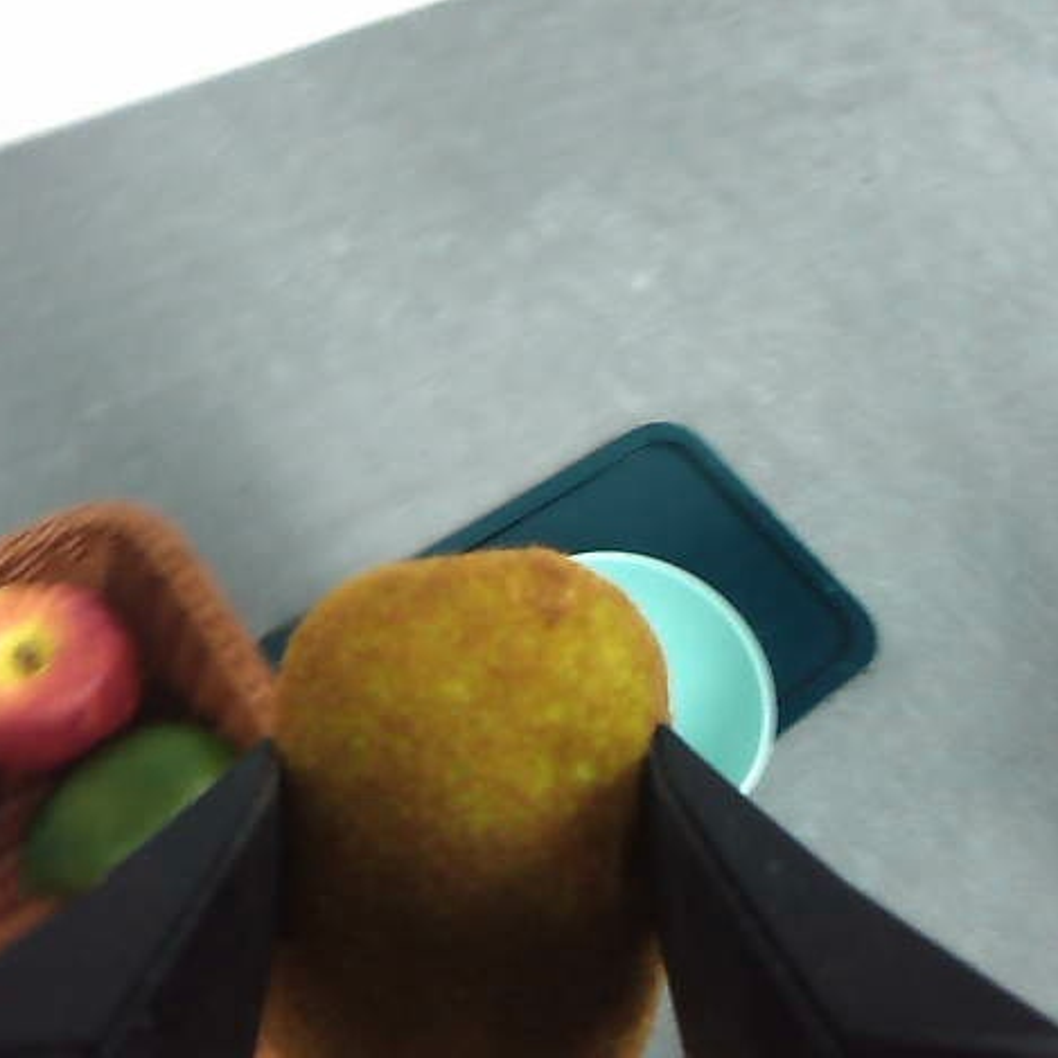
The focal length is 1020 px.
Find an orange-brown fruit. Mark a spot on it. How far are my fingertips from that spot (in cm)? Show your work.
Where the fingertips would meet: at (476, 764), depth ≈ 12.3 cm
Orange-brown fruit: at (474, 698), depth ≈ 10.3 cm
Forward = object depth - fingertip depth = 10.3 - 12.3 = -2.0 cm
Right of the fingertips ≈ 0.0 cm
Down from the fingertips ≈ -1.1 cm
Distance = √(forward² + right² + down²) = √((-2.0)² + 0.0² + (-1.1)²) = 2.3 cm
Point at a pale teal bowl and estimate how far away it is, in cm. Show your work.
Location: (718, 675)
Edges: (641, 556), (763, 769)
Span in the image = √((763 - 641)² + (769 - 556)²) = 245 px
Actual span ≈ 10.2 cm
Depth = focal length · actual span / span in the image = 1020 · 10.2 / 245 = 42.5 cm
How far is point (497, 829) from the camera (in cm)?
10.0
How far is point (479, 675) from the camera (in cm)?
10.4
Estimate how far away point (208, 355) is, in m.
0.55
